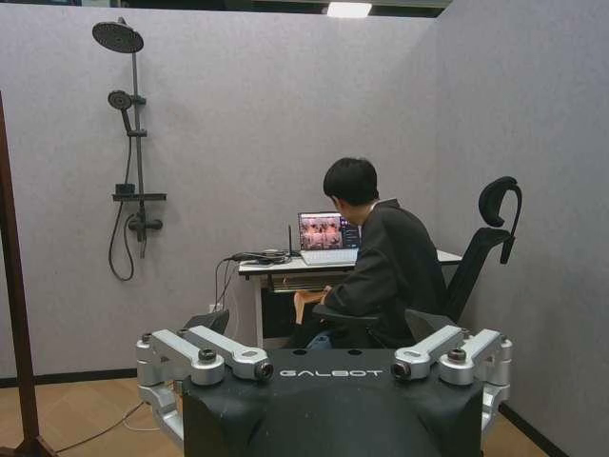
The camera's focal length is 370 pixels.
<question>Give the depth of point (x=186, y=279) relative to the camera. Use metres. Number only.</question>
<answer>2.29</answer>
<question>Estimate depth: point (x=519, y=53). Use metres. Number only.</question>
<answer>1.64</answer>
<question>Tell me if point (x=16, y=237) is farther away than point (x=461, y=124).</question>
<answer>Nope</answer>
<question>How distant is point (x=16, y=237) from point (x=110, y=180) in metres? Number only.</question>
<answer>0.85</answer>
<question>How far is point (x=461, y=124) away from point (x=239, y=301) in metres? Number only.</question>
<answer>1.68</answer>
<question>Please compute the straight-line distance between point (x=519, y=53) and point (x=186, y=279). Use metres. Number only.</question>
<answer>2.10</answer>
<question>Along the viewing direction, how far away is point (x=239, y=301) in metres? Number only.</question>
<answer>2.33</answer>
